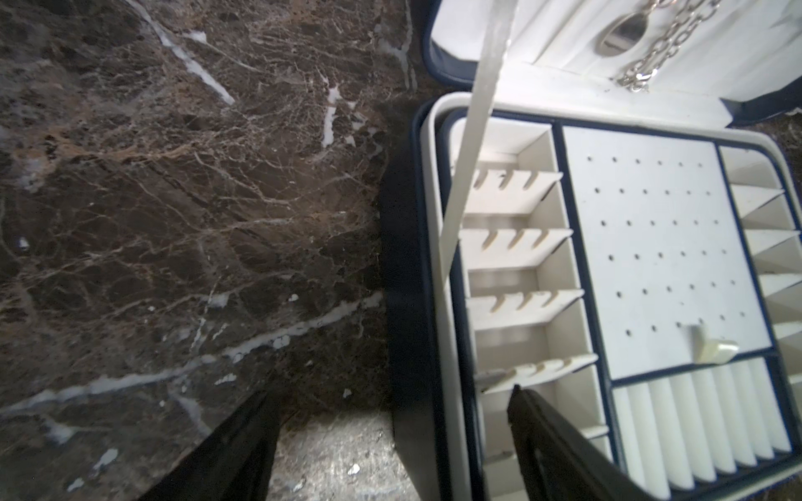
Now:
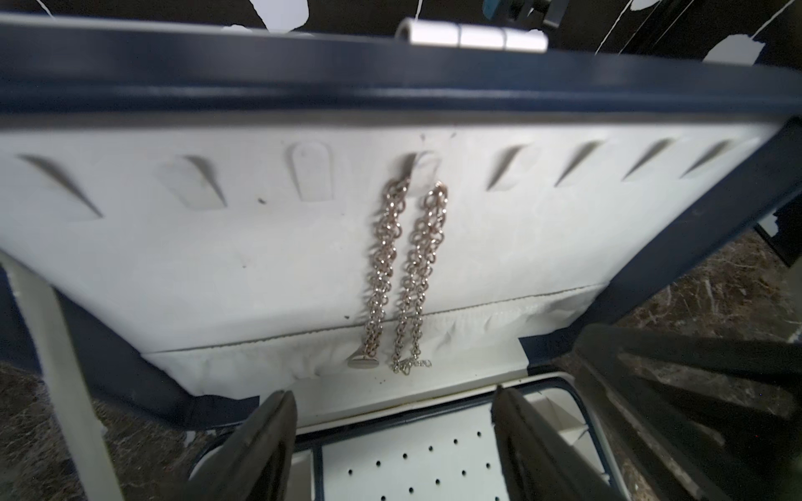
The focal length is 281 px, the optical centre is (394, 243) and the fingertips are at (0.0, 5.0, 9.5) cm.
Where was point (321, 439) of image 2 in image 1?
[559, 120]
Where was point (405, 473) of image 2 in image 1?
[637, 175]
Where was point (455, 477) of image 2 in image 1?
[680, 192]
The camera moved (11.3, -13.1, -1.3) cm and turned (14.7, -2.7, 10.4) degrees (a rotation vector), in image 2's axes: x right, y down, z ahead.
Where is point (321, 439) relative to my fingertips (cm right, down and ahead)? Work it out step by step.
Same point in image 1: (559, 120)
Lens distortion: small
With the camera's turn undone = (559, 120) rotated by (-14.7, 2.7, -10.4) degrees = (545, 170)
Parallax in y = 170 - 439 = -269 px
Pixels from centre = 170 - 243 = -73 px
Depth = (focal length * move down - pixels from centre * move ahead) / parallax = (281 * (-13.1) - (-73) * (-1.3)) / (-269) = (-3681.1 - 94.9) / (-269) = -3776 / (-269) = 14.0 cm
Right of the camera: about -3.6 cm
Down from the camera: about 9.2 cm
Offset = (right, down, depth) - fingertips = (-3.6, 9.2, 14.0) - (0.0, 5.0, 9.5) = (-3.6, 4.2, 4.5) cm
Is that point where the fingertips would close? no
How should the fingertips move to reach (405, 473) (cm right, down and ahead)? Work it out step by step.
Same point in image 1: (637, 175)
Lens distortion: small
With the camera's turn undone = (637, 175) rotated by (-14.7, 2.7, -10.4) degrees = (639, 204)
Parallax in y = 204 - 473 = -269 px
Pixels from centre = 204 - 243 = -39 px
Depth = (focal length * move down - pixels from centre * move ahead) / parallax = (281 * (-13.1) - (-39) * (-1.3)) / (-269) = (-3681.1 - 50.7) / (-269) = -3731.8 / (-269) = 13.9 cm
Right of the camera: about 0.6 cm
Down from the camera: about 10.7 cm
Offset = (right, down, depth) - fingertips = (0.6, 10.7, 13.9) - (0.0, 5.0, 9.5) = (0.6, 5.7, 4.4) cm
Is that point where the fingertips would close? no
